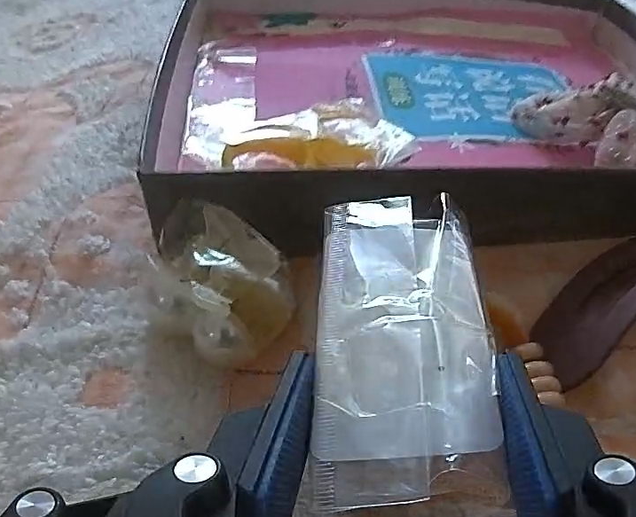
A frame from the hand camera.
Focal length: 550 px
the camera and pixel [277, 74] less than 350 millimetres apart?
Yep
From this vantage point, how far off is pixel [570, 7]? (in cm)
It's roughly 34.9 centimetres from the lens.
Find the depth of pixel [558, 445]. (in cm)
Maybe 8.2 centimetres.
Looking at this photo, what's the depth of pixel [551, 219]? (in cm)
Close to 19.3 centimetres.
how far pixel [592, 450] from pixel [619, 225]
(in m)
Estimated: 0.151 metres.
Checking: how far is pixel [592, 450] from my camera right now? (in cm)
The camera is 8.0 centimetres from pixel [592, 450].
